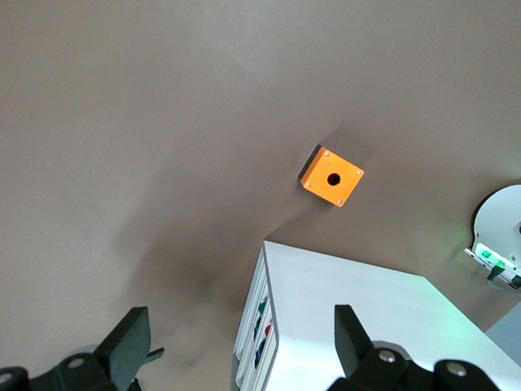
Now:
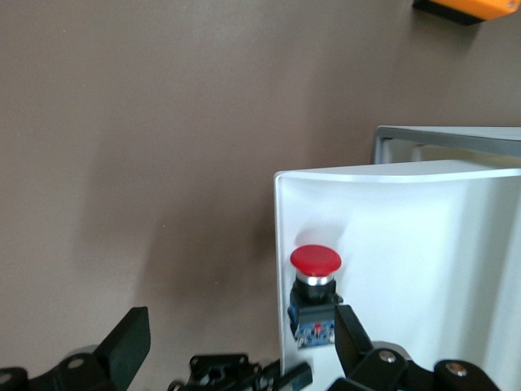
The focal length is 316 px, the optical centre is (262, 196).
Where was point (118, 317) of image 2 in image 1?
[66, 314]
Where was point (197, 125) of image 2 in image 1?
[148, 212]
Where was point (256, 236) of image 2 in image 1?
[171, 286]
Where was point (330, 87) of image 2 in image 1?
[237, 211]
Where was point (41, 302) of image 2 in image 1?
[16, 292]
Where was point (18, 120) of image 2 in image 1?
[35, 182]
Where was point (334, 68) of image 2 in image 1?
[242, 200]
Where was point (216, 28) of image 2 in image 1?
[172, 162]
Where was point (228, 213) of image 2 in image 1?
[156, 268]
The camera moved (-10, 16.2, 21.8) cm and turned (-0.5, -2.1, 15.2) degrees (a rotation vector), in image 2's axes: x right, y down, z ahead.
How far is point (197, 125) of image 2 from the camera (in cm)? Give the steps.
Same point in image 1: (148, 212)
Lens distortion: small
Without the rotation = (148, 212) rotated by (0.5, 2.1, -15.2) degrees = (169, 237)
Parallax in y = 237 − 125 = 112 px
Pixels from centre = 237 − 196 = 41 px
Depth = (focal length × move down − pixels from centre × move ahead) / parallax = (316 × 16.2 − 41 × 21.8) / 112 = (5119.2 − 893.8) / 112 = 4225.4 / 112 = 37.7 cm
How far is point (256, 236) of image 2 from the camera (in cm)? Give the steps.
Same point in image 1: (171, 286)
Lens distortion: small
Without the rotation = (171, 286) rotated by (0.5, 2.1, -15.2) degrees = (210, 301)
Parallax in y = 301 − 236 = 65 px
Pixels from centre = 301 − 196 = 105 px
Depth = (focal length × move down − pixels from centre × move ahead) / parallax = (316 × 16.2 − 105 × 21.8) / 65 = (5119.2 − 2289) / 65 = 2830.2 / 65 = 43.5 cm
